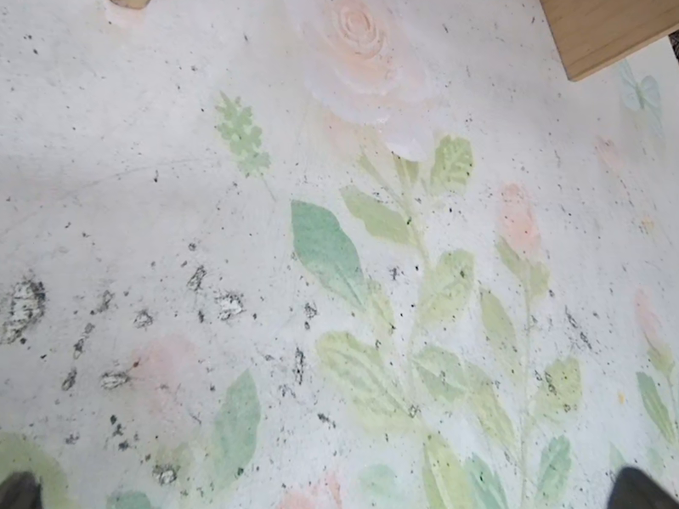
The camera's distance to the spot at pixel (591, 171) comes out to 44.7 centimeters.
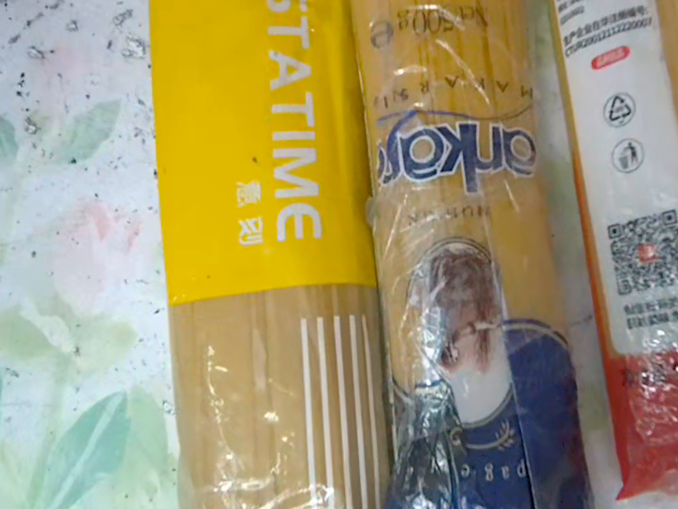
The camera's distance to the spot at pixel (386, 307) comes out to 21.7 centimeters.
